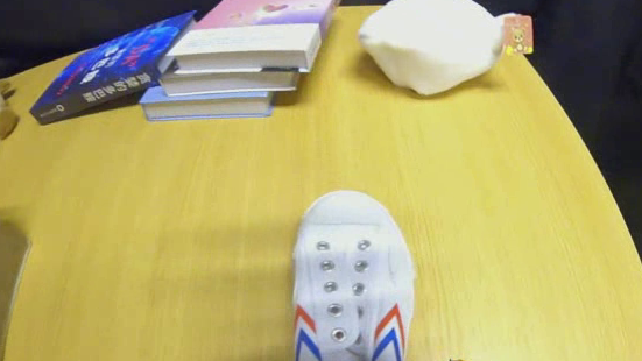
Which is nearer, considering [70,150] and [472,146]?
[472,146]

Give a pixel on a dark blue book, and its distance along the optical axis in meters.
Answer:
[107,68], 0.464 meters

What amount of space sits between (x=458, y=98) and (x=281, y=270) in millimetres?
319

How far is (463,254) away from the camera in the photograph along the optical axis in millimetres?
294

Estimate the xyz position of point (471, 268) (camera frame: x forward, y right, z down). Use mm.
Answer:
(284, 121, 80)

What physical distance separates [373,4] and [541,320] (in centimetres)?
74.1

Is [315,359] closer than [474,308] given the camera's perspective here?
Yes

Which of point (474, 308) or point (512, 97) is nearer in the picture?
point (474, 308)

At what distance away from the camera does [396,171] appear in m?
0.368

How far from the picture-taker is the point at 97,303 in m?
0.290

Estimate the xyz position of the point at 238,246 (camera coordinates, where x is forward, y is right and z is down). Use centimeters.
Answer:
(32.3, -7.3, 6.4)

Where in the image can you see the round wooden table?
[156, 231]

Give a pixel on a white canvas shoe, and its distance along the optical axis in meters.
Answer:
[352, 333], 0.220 meters

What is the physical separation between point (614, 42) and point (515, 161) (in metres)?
0.585

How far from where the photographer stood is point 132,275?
1.016ft

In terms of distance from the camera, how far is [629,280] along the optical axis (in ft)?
0.827

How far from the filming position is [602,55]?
638 mm

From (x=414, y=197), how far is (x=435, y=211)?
0.083 feet

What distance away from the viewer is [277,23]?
1.355ft

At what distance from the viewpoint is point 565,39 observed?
71.2cm
